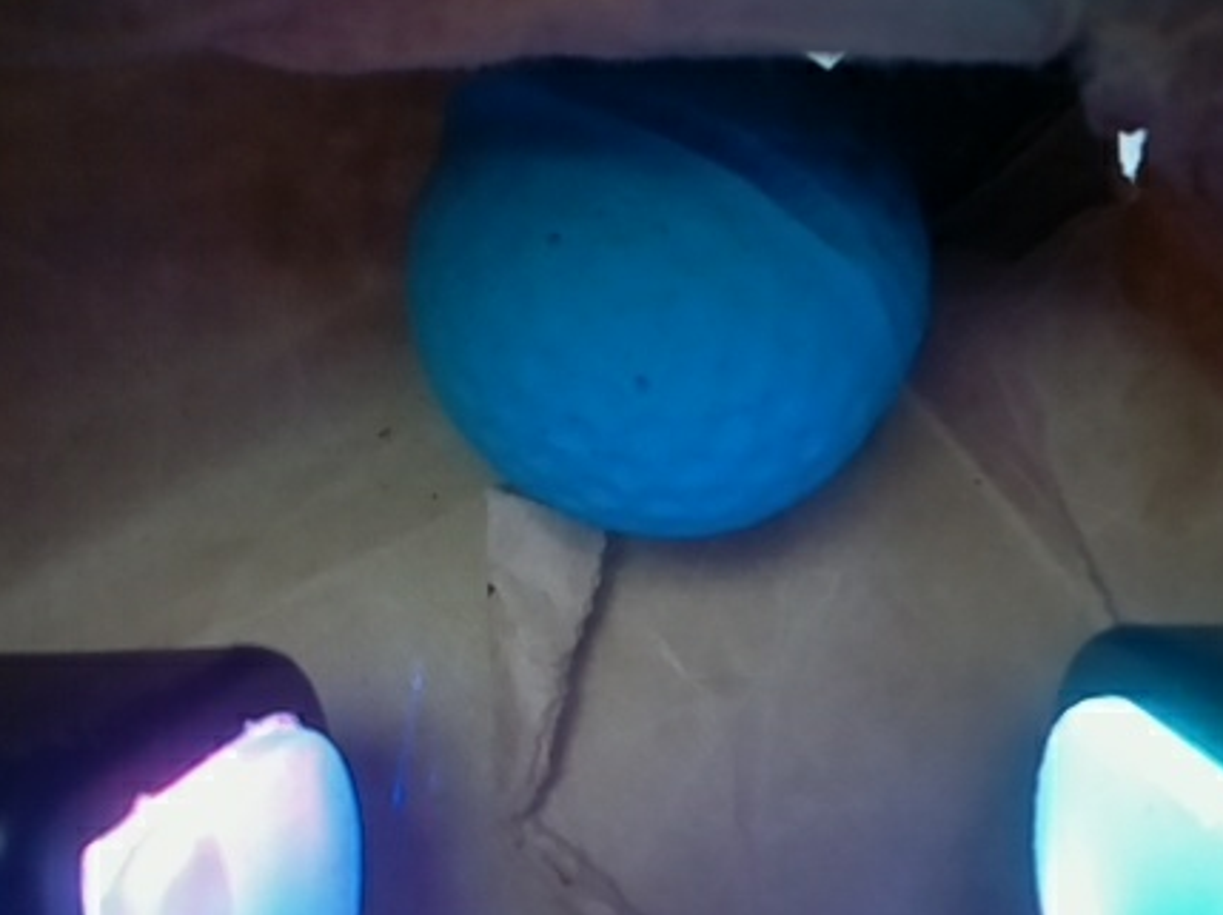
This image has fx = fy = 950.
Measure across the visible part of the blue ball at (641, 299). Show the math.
Physical size ≈ 3.9 cm
Edge pixels: (409, 299), (927, 299)
Size in pixels = 927 - 409 = 518 px
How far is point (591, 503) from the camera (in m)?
0.070
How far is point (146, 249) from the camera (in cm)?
7.8
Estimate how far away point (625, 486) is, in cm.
6.8
